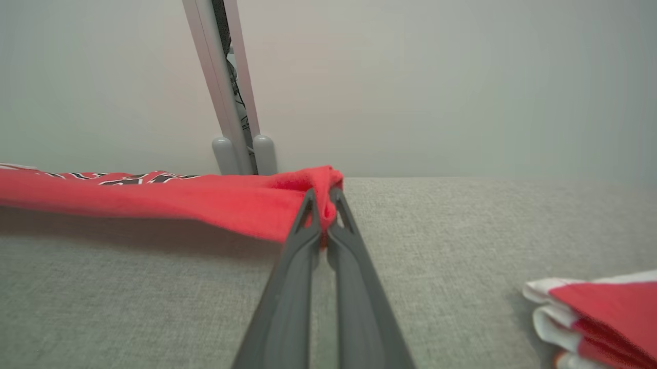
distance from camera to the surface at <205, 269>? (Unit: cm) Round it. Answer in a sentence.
The distance from the camera to the surface at <205, 269> is 15 cm.
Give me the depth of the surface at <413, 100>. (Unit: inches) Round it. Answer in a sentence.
Measured from the camera, the surface at <413, 100> is 17 in away.
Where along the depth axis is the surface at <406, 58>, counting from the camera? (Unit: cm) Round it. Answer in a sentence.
In camera coordinates, the surface at <406, 58> has a depth of 39 cm.
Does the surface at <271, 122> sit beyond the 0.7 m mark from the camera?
No
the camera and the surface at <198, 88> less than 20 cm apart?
No
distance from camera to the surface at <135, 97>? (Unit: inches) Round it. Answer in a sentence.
The camera sees the surface at <135, 97> at a depth of 16 in.
